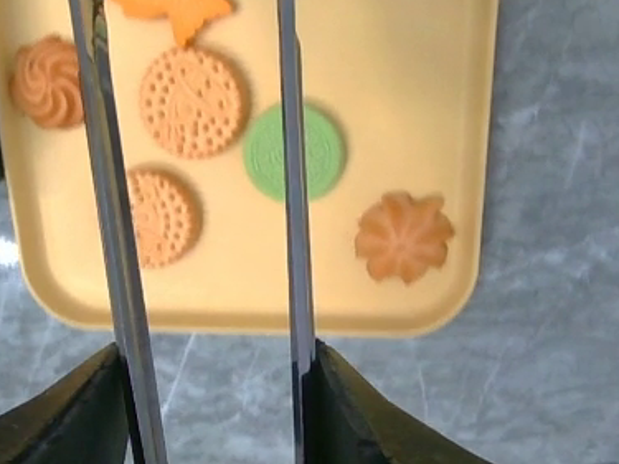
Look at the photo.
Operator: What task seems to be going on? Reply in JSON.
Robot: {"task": "picking up or placing cookie-like pieces on a tray"}
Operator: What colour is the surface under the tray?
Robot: It is a marbled grey.
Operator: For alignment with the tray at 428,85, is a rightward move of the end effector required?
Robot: yes
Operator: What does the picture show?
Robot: A two-fingered gripper is held over a pale yellow-orange tray with several cookie-like pieces on it, on a grey marbled surface.
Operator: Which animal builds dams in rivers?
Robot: The beaver
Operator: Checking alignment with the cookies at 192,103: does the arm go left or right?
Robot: left
